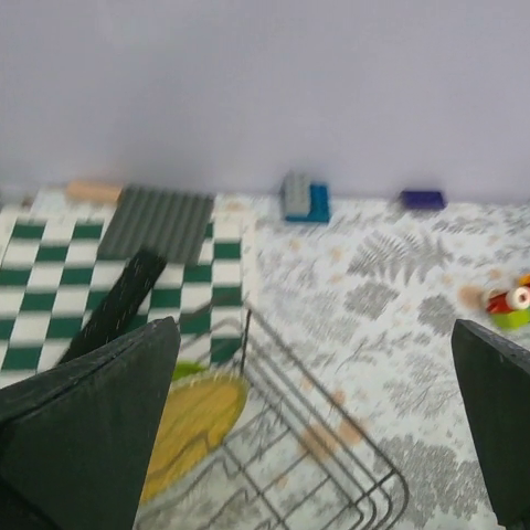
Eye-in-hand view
side shift to align with the yellow plate at pixel column 207, row 398 (centimeters):
8.9 to the left
left/right shift for the rack at pixel column 297, row 472 (centimeters):
1.8 to the left
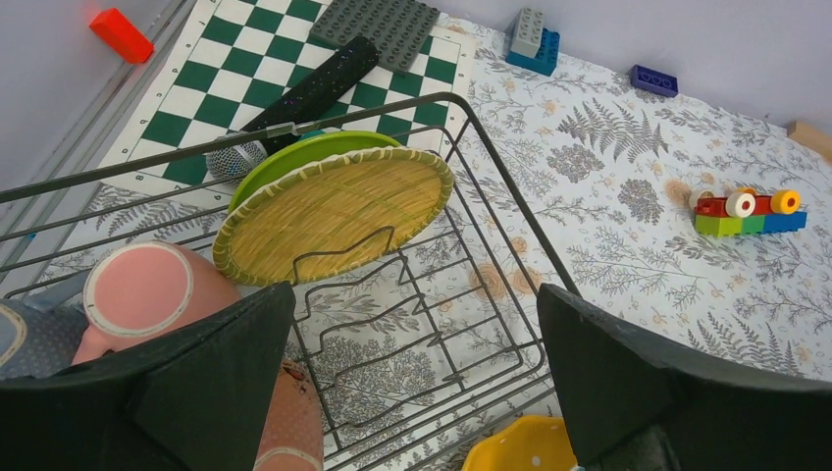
side shift to align with the pink cup at pixel column 157, row 288 (centimeters):
14.8 to the left
left/right shift for the yellow white-dotted plate at pixel column 530, row 446 (centimeters):
9.6 to the right
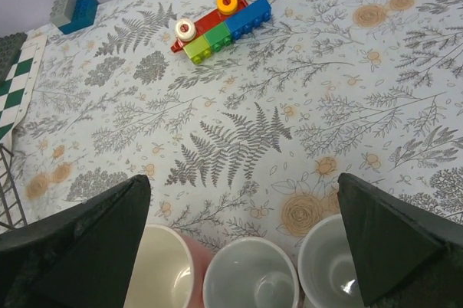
side shift to align with the bowl at pixel column 326, row 263 (centimeters):
6.8 to the right
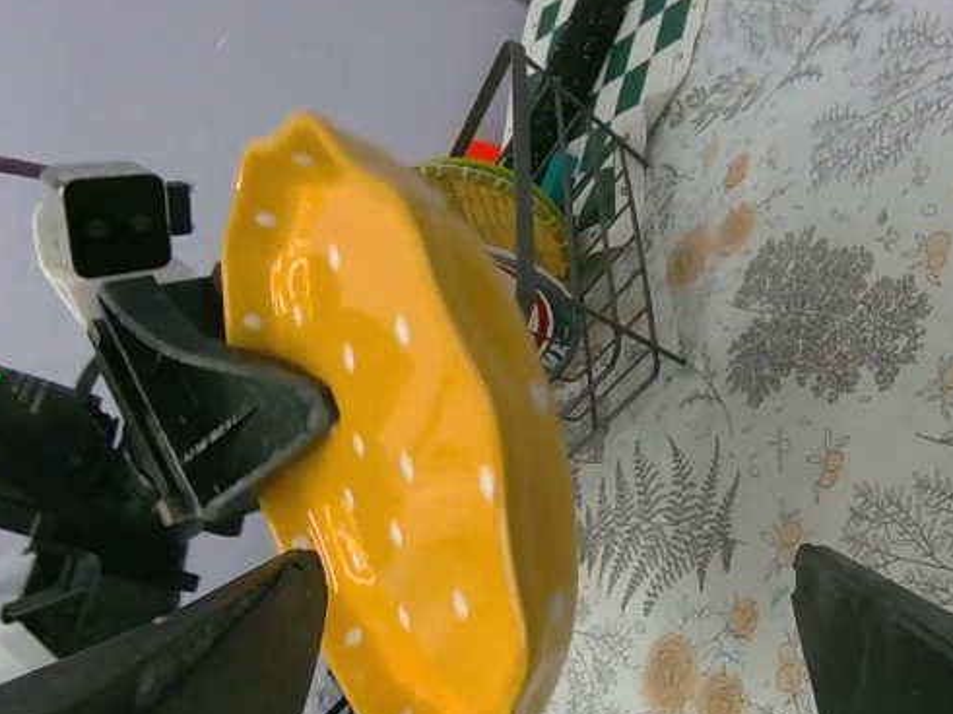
side shift to align with the yellow plate at pixel column 426, row 503 (centimeters):
3.8 to the left
